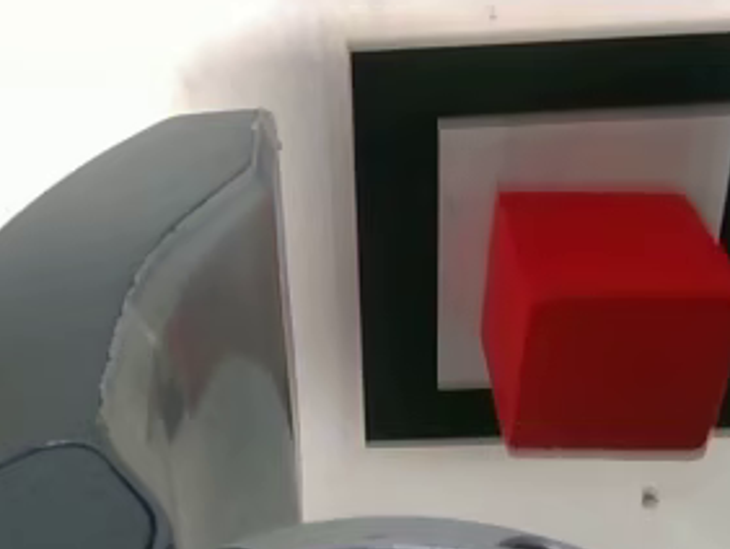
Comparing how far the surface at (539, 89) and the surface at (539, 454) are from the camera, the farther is the surface at (539, 454).
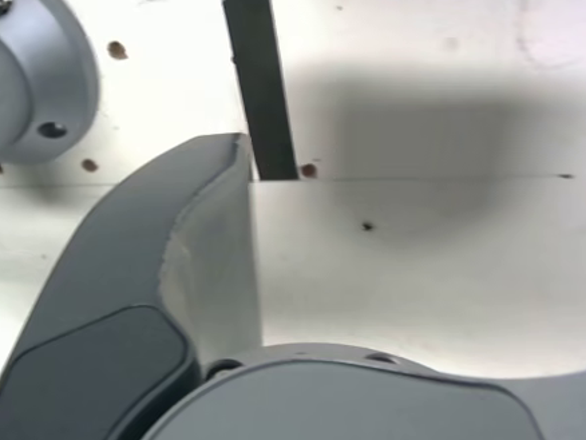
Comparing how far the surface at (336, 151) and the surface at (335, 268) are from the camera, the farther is the surface at (335, 268).
